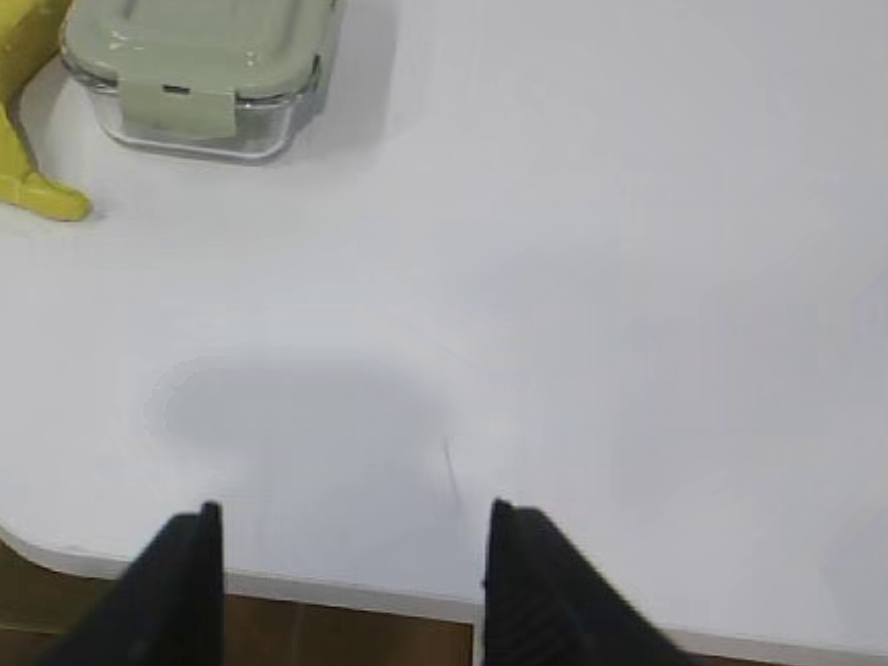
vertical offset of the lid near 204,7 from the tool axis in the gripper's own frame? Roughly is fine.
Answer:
up by 4 cm
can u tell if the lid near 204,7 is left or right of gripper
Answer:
left
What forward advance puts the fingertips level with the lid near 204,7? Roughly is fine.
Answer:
31 cm
